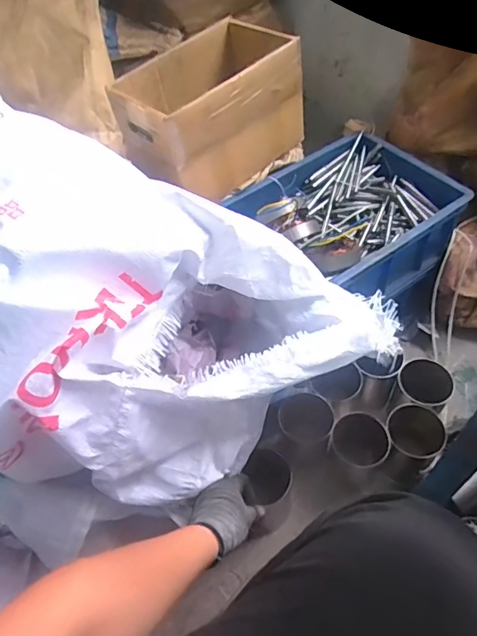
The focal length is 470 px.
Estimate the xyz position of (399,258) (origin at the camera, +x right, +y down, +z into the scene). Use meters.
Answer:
(0.296, -0.110, 0.862)

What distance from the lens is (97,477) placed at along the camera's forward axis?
2.111ft

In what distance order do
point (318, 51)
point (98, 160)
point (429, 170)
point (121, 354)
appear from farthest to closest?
point (318, 51), point (429, 170), point (98, 160), point (121, 354)

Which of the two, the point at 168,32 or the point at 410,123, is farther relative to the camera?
the point at 168,32

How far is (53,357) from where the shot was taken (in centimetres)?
51.2

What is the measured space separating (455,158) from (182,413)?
80.6cm

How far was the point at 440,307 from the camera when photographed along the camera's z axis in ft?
3.18

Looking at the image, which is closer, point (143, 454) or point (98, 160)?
point (143, 454)

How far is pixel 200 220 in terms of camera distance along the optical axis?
631 millimetres

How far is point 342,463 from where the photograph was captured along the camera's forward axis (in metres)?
0.79

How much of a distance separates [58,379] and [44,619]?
0.829 feet

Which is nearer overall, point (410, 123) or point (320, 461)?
point (320, 461)

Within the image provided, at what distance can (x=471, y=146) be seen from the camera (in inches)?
38.51

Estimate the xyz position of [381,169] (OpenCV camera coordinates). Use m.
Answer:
(0.301, -0.315, 0.995)

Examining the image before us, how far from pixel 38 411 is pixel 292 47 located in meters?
0.74

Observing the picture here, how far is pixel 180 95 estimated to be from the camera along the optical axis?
954mm

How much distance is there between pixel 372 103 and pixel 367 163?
0.53 m

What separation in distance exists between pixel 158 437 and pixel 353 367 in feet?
1.24

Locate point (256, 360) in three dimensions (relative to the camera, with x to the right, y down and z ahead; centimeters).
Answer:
(2.3, 5.5, 61.5)

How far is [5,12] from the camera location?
123.1 centimetres

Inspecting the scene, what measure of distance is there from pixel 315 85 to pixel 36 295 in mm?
1351

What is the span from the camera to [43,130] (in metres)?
0.74

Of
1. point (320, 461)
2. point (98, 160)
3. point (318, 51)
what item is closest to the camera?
point (98, 160)
